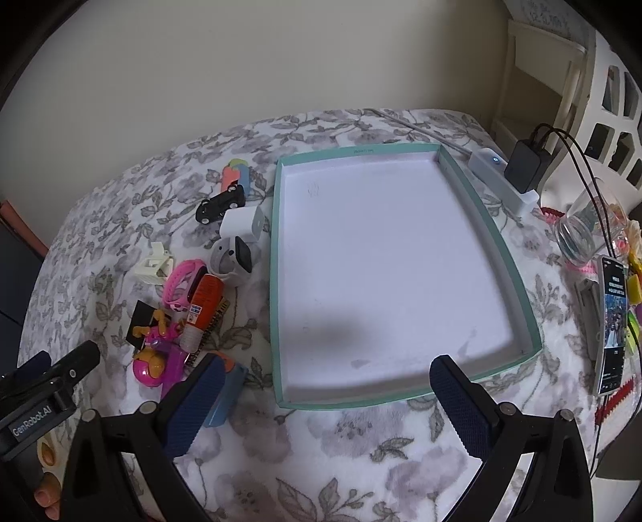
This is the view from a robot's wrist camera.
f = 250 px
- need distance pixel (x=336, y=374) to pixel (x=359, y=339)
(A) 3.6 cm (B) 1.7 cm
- A
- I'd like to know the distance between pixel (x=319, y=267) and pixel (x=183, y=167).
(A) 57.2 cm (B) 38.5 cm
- B
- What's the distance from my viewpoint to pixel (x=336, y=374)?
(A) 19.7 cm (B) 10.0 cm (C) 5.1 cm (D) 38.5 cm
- A
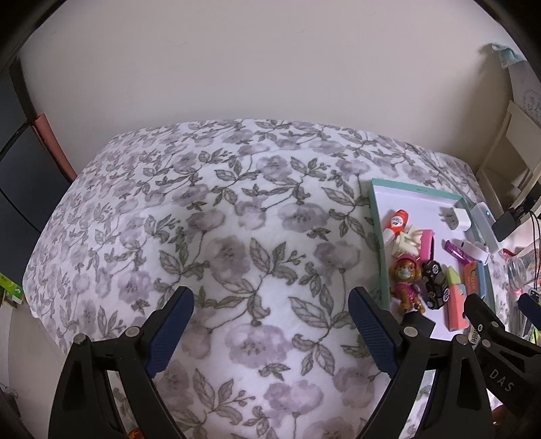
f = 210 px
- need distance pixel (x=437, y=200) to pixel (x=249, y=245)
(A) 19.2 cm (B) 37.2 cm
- B
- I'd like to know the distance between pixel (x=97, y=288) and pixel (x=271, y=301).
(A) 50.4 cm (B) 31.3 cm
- B
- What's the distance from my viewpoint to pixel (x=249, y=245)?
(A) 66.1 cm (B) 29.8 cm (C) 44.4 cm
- B
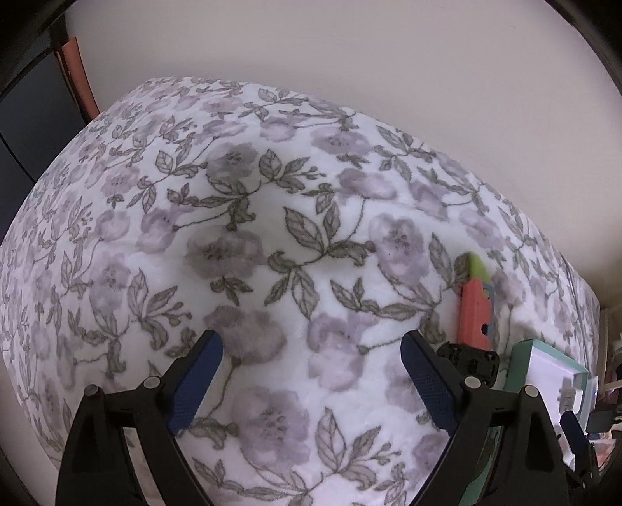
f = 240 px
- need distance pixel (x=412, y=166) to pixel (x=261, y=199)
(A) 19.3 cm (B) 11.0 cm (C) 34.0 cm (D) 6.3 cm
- A
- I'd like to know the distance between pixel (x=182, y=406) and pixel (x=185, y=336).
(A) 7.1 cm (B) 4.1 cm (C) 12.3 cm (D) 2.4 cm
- C
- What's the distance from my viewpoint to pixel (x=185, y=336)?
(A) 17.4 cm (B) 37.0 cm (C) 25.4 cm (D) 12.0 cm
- A
